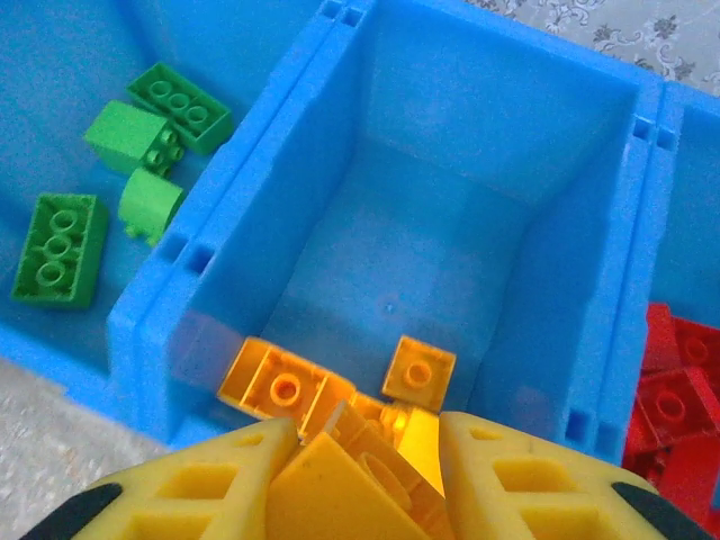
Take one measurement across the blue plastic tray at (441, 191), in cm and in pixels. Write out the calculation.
Actual size ≈ 17.0 cm
Edges: (210, 219), (648, 234)
Apparent size = sqrt((648 - 210)^2 + (234 - 219)^2) = 438 px
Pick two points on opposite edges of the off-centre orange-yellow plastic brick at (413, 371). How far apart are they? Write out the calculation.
Actual size ≈ 3.2 cm
Edges: (390, 363), (447, 384)
Apparent size = sqrt((447 - 390)^2 + (384 - 363)^2) = 61 px
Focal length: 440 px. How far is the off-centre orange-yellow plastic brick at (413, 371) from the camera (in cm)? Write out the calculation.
Distance = focal length * actual size / apparent size = 440 * 3.2 / 61 = 23.1 cm
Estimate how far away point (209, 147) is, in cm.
28.9
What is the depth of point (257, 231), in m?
0.18
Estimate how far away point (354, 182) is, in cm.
29.6
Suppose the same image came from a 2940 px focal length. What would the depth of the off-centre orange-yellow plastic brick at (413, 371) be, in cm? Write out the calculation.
Distance = focal length * actual size / apparent size = 2940 * 3.2 / 61 = 154.2 cm
